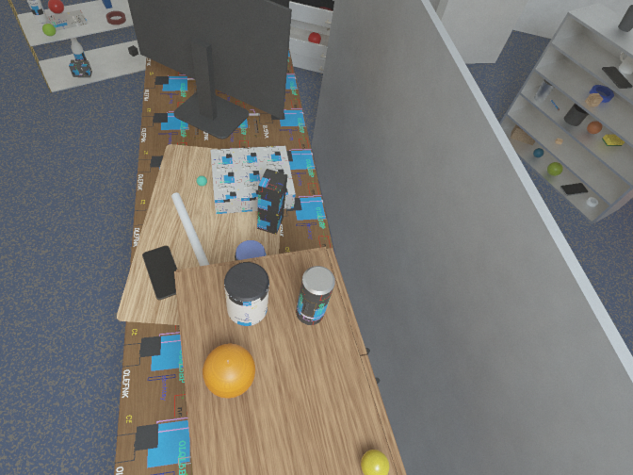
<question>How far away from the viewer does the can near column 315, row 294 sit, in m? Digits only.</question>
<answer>0.68</answer>
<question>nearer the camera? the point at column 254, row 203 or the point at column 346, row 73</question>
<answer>point at column 254, row 203</answer>
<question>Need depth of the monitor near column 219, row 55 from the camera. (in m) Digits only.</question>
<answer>1.27</answer>
